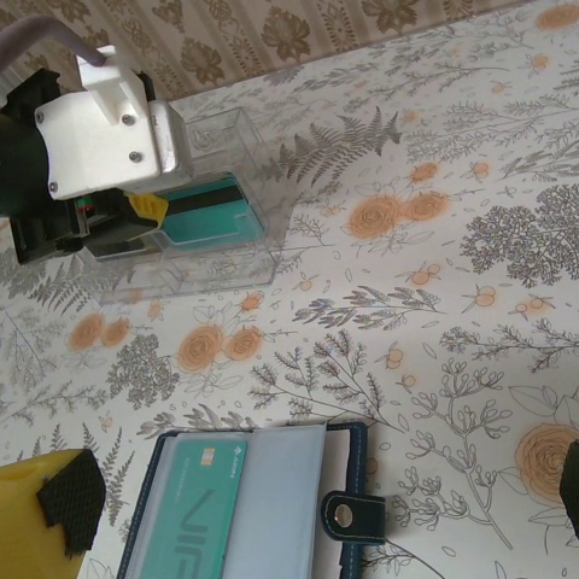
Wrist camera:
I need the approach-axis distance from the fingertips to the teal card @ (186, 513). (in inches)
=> Approximately 5.0 in.
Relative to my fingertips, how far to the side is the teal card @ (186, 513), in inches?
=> Roughly 3.3 in to the left for the teal card @ (186, 513).
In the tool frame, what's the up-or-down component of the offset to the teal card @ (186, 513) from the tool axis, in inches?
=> Jog 6.6 in down.
